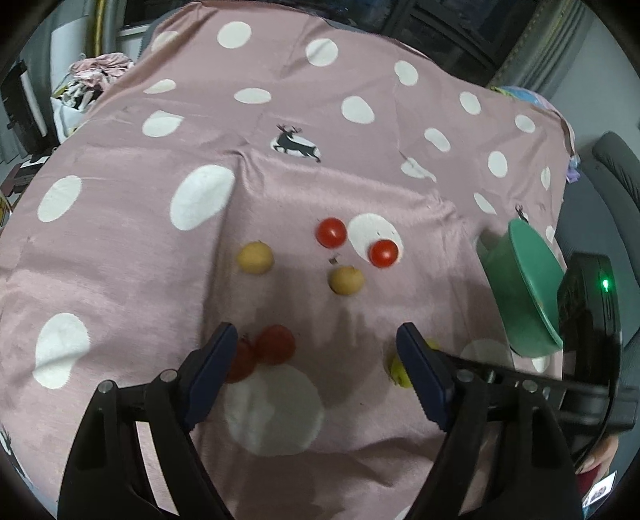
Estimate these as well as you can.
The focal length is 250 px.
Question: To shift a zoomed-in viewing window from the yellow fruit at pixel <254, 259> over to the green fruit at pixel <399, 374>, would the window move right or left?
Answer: Right

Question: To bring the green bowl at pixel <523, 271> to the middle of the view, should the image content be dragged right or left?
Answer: Left

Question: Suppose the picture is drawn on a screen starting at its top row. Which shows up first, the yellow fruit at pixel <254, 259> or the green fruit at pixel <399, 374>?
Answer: The yellow fruit

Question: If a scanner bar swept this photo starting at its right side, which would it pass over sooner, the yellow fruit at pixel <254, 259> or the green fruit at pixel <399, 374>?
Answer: The green fruit

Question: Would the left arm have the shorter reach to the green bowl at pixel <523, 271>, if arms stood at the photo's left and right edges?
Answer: No

